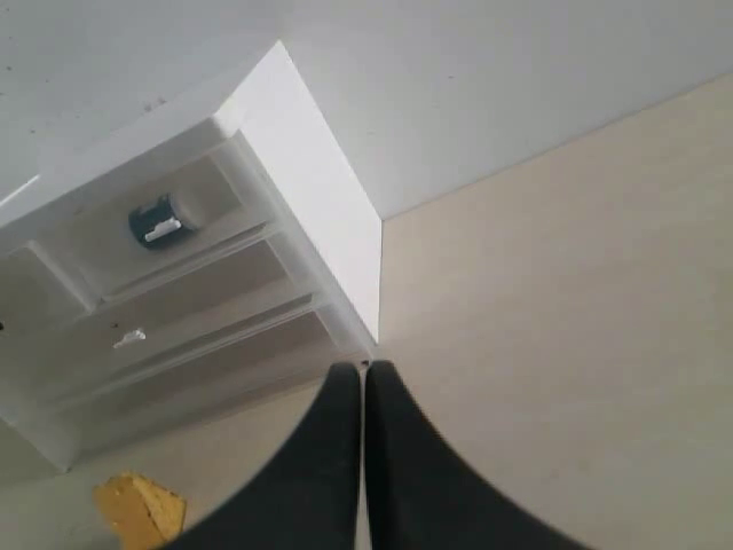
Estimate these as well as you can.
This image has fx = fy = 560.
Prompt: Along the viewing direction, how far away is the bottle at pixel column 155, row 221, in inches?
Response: ~17.0 inches

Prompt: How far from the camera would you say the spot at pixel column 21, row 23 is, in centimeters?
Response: ~57.8 centimeters

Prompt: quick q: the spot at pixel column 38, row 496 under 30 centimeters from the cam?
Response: nope

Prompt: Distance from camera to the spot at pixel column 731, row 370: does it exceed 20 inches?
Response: nope

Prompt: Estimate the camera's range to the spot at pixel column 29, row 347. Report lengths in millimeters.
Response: ~503 millimeters

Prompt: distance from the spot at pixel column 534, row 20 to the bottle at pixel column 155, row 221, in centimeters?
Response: ~40.0 centimeters

